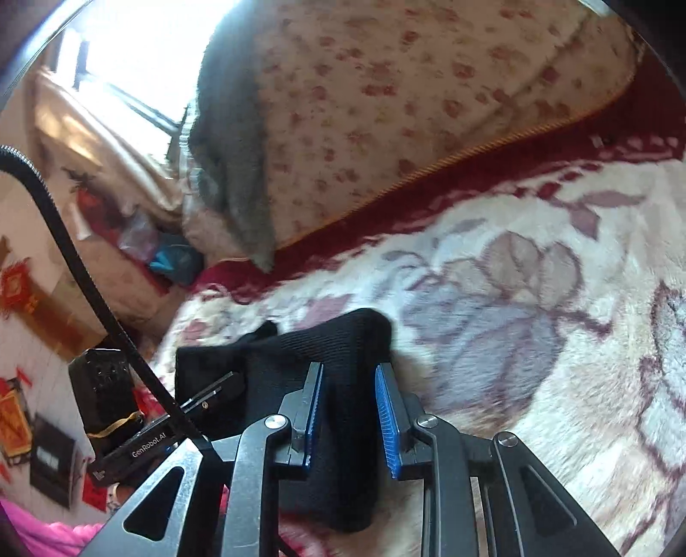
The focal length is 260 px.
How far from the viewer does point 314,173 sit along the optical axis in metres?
0.435

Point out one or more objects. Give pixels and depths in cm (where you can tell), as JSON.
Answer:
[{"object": "floral cushion", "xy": [386, 107], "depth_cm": 30.3}, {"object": "blanket", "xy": [557, 325], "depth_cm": 10.3}, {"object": "grey garment", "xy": [231, 163], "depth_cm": 50.1}, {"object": "bright window", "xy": [128, 56]}]

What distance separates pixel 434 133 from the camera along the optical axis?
0.285 meters

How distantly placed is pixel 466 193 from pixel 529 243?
0.128 metres

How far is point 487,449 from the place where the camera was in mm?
66

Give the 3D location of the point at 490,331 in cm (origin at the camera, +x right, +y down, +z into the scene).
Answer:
(7.9, 1.5, 12.8)

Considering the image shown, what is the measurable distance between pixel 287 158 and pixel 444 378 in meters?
0.492

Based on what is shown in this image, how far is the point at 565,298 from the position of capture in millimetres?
106

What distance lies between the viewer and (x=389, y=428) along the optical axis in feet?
0.261

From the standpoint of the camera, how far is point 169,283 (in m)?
1.069

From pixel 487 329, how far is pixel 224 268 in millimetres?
760

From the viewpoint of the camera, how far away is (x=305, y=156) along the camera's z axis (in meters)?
0.430

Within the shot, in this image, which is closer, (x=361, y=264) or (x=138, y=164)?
(x=361, y=264)

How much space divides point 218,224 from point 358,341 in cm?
74.8

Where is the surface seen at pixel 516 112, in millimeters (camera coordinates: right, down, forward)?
(208, -235, 206)

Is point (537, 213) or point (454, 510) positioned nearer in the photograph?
point (454, 510)

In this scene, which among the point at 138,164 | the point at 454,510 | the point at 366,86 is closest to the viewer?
the point at 454,510

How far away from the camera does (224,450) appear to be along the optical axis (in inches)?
2.61
